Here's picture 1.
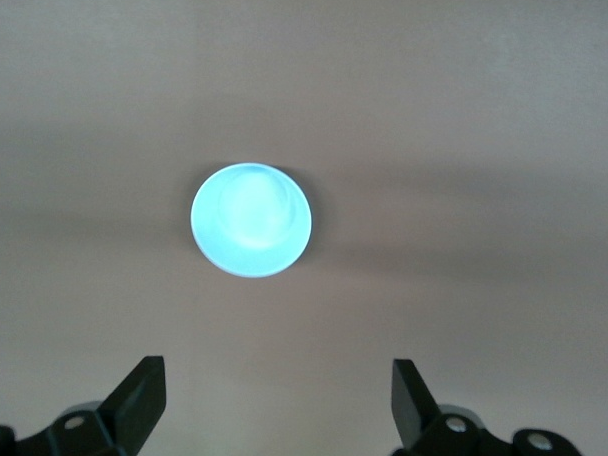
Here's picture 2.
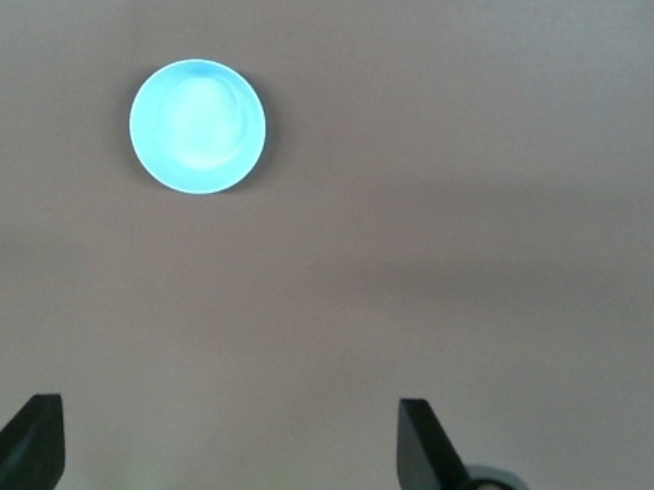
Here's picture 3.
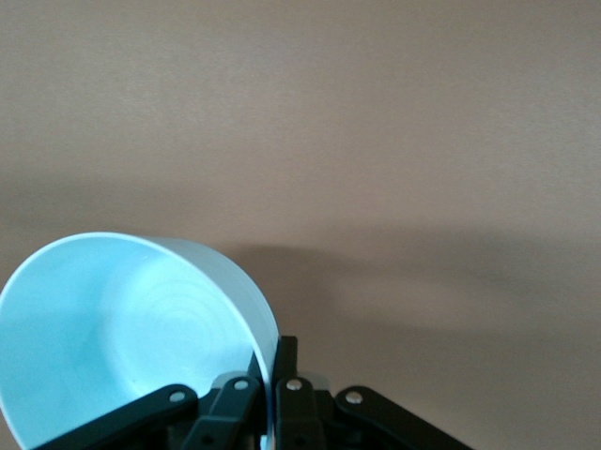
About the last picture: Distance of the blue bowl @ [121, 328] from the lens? 17.3 cm
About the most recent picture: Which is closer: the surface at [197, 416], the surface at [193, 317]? The surface at [197, 416]
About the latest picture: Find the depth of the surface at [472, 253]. 21.4 cm
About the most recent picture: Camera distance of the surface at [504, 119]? 20.1 cm
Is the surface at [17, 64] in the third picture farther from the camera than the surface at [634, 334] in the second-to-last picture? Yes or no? No
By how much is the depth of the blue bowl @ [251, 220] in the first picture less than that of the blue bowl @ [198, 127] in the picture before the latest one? 9.9 cm
